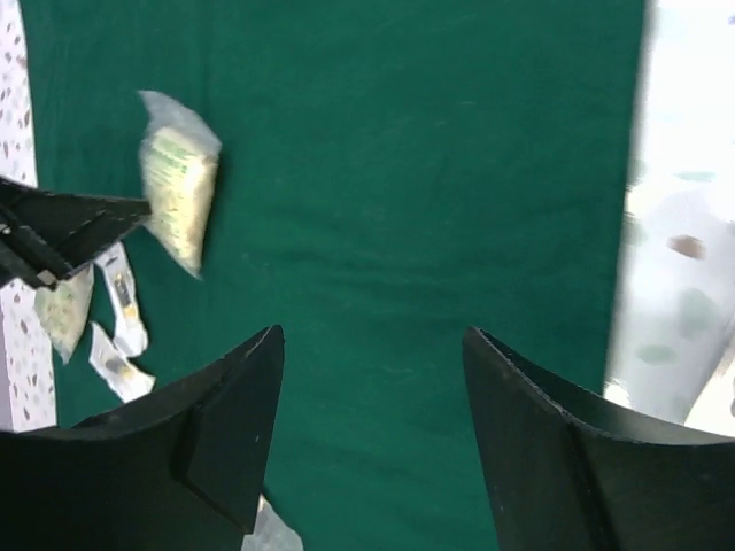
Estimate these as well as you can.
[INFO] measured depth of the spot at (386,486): 287 millimetres
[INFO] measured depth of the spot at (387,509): 289 millimetres
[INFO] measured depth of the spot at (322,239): 293 millimetres
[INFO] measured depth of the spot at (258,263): 326 millimetres
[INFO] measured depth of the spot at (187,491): 75 millimetres
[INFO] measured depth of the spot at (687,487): 48 millimetres
